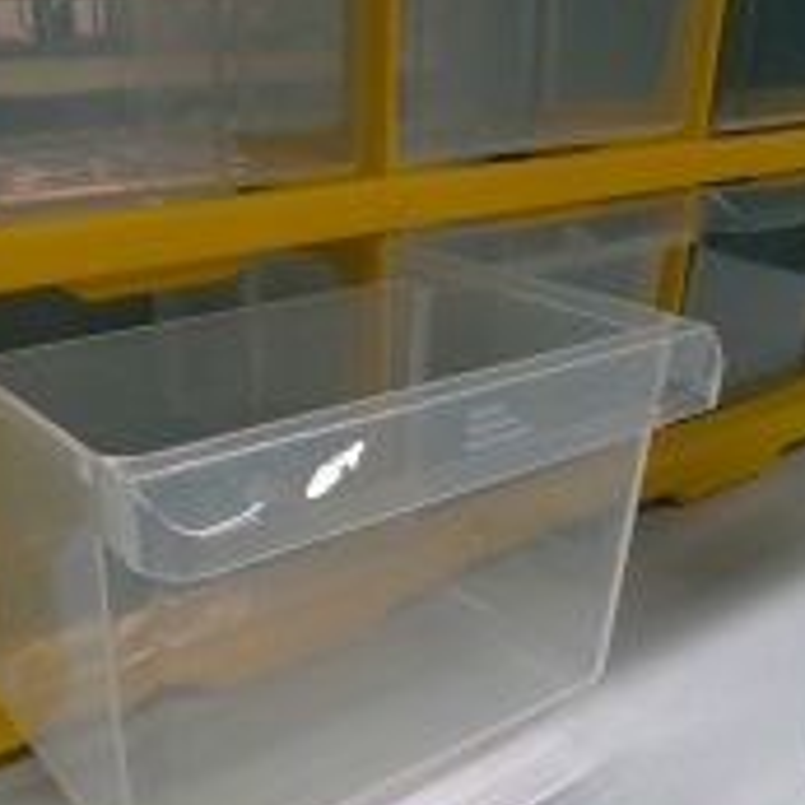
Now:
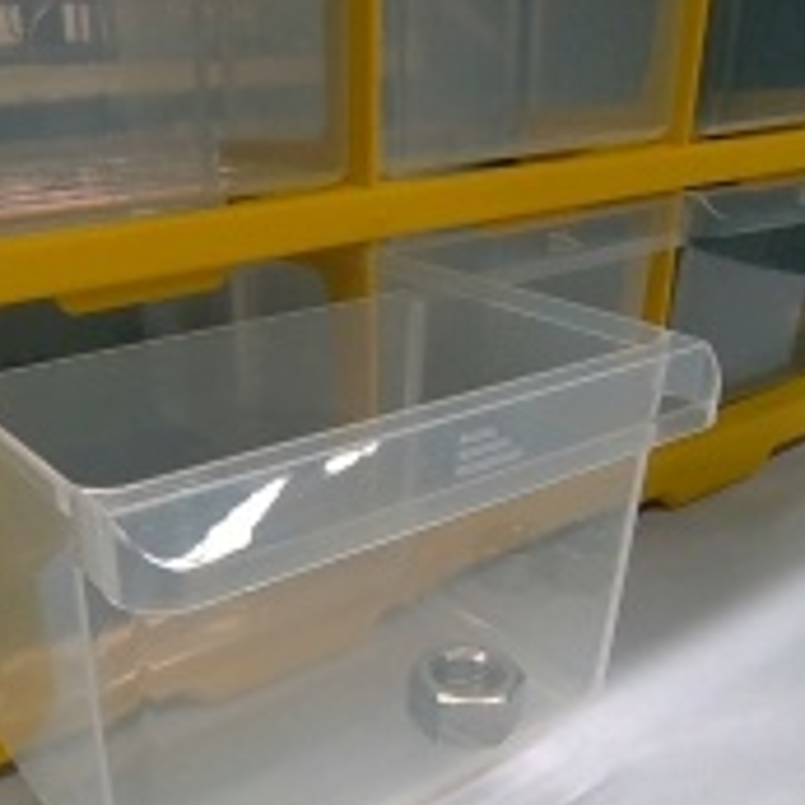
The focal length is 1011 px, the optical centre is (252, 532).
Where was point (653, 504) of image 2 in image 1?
[661, 500]
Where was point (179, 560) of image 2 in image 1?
[198, 527]
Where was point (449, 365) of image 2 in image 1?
[460, 352]
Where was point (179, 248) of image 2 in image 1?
[194, 235]
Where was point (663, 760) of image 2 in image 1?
[667, 751]
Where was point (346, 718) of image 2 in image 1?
[355, 701]
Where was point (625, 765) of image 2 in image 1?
[630, 755]
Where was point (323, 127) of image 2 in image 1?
[338, 118]
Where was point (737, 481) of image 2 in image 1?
[744, 478]
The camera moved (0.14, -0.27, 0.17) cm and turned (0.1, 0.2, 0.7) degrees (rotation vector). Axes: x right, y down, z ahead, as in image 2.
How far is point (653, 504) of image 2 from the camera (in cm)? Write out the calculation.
In image 1: (661, 500)
Lens distortion: small
Without the rotation = (661, 500) rotated by (-0.1, -0.2, -0.7) degrees = (656, 497)
Parallax in y = 497 − 504 = -7 px, too small to triangulate
Depth by eye ≈ 35.2 cm
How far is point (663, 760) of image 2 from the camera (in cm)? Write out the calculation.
In image 1: (667, 751)
Lens distortion: small
Without the rotation = (667, 751) rotated by (-0.1, -0.2, -0.7) degrees = (666, 747)
Parallax in y = 747 − 760 = -13 px
Pixels from centre = 747 − 532 = 215 px
Depth = (focal length × move down − pixels from centre × move ahead) ÷ parallax = (1011 × (-0.27) − 215 × 0.17) ÷ (-13) = (-272.97 − 36.55) ÷ (-13) = -309.52 ÷ (-13) = 23.8 cm
